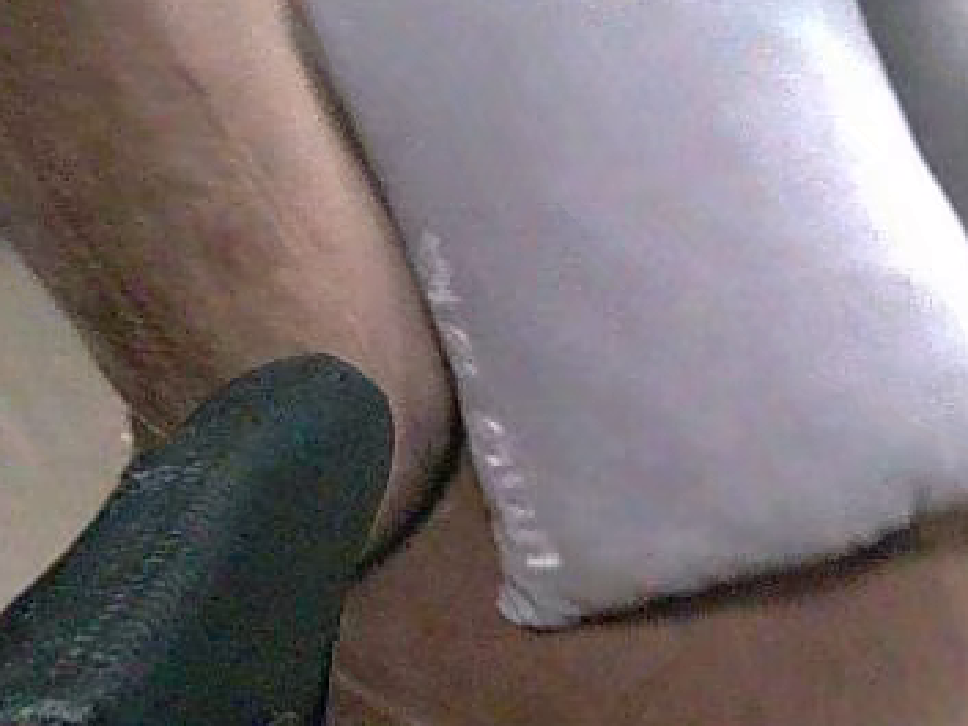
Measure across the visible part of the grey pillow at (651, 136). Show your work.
Real span ≈ 23.1 cm
Edges: (401, 226), (874, 58)
Apparent span = √((874 − 401)² + (226 − 58)²) = 502 px
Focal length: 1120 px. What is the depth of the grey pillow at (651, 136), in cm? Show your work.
Depth = focal length × real span / apparent span = 1120 × 23.1 / 502 = 51.5 cm
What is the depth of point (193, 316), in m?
0.43
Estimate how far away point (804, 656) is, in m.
0.52
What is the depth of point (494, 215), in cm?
50.2
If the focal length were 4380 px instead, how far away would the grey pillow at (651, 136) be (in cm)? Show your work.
Depth = focal length × real span / apparent span = 4380 × 23.1 / 502 = 201.5 cm
